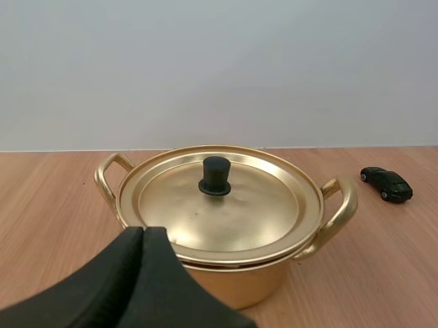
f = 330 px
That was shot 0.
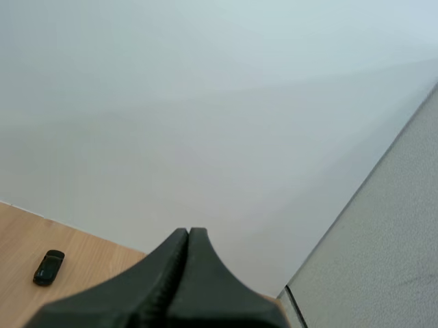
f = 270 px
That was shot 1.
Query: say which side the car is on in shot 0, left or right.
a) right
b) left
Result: a)
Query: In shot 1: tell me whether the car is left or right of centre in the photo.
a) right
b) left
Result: b)
